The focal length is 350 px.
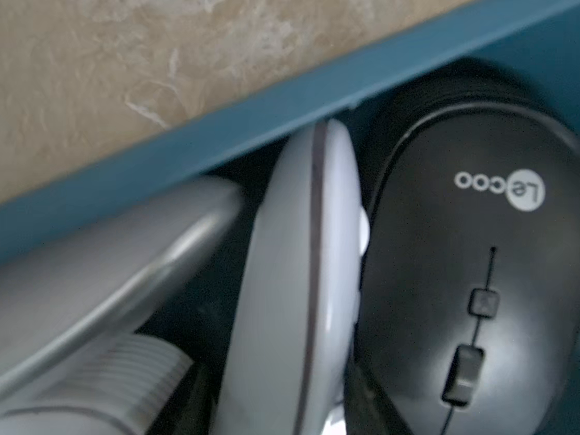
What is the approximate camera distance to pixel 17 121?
86 millimetres

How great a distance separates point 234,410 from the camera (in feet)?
0.256

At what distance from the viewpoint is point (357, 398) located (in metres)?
0.088

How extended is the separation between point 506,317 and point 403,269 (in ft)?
0.093

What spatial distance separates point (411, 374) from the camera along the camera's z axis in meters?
0.096

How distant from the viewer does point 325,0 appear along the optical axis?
0.096 metres

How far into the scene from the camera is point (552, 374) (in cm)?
10.0

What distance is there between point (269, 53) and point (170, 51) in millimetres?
27

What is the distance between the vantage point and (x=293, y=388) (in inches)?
2.75

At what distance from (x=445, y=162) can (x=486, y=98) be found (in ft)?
0.063

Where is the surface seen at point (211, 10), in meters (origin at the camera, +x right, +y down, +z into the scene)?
(-0.021, -0.053, 0.089)

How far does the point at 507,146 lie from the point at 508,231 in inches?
0.81

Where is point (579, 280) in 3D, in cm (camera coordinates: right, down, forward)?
(7.6, 1.5, 9.5)

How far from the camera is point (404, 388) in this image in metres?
0.097

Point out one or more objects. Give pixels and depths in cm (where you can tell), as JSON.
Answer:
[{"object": "black mouse", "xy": [478, 258], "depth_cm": 9.1}, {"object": "on-edge white mouse", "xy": [284, 258]}]
